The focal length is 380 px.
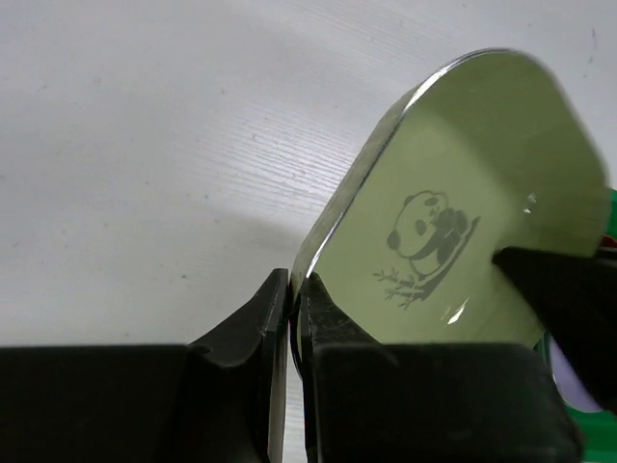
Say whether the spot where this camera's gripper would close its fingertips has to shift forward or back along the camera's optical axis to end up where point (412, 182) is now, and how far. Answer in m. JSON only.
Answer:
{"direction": "forward", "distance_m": 0.019}

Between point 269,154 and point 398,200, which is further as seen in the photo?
point 269,154

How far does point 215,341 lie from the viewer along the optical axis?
0.260ft

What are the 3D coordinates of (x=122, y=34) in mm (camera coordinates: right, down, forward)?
(-138, -148, 273)

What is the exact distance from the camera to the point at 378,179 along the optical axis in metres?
0.16

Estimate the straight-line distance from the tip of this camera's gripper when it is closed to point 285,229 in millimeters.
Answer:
161

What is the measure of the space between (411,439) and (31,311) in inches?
11.75

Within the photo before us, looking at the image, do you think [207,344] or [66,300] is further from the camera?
[66,300]

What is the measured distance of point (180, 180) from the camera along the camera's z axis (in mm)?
283

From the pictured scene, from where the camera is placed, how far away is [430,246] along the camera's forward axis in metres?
0.18

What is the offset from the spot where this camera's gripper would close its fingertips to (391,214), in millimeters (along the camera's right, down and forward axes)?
(42, -26, 20)

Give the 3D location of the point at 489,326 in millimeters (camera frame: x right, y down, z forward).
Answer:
(97, 49, 204)

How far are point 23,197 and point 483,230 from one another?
0.29 m

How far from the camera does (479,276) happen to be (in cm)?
20.0

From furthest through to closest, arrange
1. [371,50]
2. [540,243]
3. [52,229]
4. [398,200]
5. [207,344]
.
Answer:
[371,50], [52,229], [540,243], [398,200], [207,344]

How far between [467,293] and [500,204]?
0.164 ft

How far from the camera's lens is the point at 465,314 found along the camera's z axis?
20.3 centimetres

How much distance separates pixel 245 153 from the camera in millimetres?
300

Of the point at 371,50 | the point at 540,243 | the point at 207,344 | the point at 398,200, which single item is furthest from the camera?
the point at 371,50

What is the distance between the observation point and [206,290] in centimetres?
28.7

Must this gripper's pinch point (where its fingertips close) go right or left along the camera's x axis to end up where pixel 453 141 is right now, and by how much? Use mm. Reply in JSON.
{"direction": "right", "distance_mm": 70}

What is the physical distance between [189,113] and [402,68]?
0.20 metres

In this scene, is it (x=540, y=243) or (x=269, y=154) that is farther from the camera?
(x=269, y=154)

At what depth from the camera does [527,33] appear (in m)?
0.40

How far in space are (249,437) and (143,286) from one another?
9.27 inches

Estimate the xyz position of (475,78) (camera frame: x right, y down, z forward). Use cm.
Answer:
(7.0, -6.8, 16.0)

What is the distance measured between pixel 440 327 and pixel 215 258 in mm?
171
